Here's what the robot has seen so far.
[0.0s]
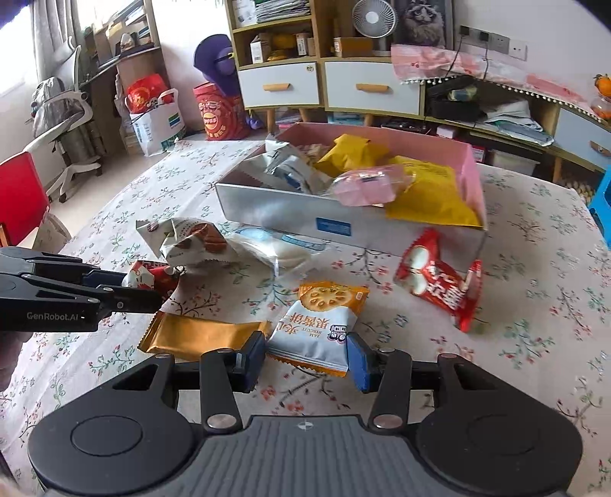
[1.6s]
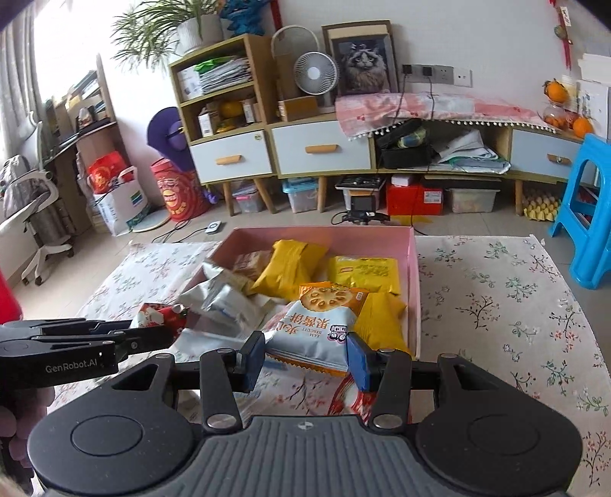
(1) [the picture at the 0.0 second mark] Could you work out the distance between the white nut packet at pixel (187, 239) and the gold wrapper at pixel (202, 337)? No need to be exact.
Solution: 3 in.
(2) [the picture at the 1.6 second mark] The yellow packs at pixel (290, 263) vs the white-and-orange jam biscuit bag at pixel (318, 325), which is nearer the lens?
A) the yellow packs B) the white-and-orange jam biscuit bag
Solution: B)
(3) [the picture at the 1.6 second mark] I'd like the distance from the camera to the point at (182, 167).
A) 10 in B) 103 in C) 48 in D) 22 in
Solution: C)
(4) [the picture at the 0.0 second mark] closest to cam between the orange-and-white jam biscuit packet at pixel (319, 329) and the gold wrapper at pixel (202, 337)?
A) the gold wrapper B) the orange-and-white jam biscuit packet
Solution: B)
